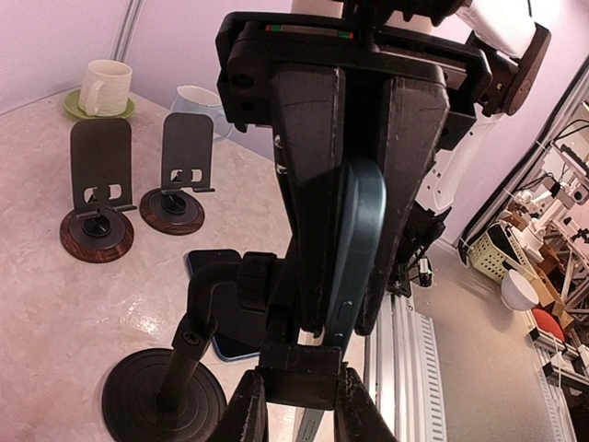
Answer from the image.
the phone at (240, 335) approach-axis distance ahead of gripper - 7 inches.
required lateral move for the phone at (240, 335) - Left.
